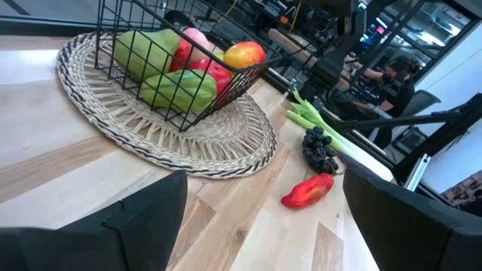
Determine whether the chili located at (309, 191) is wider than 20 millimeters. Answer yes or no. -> Yes.
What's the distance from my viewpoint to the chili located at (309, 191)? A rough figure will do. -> 36 centimeters.
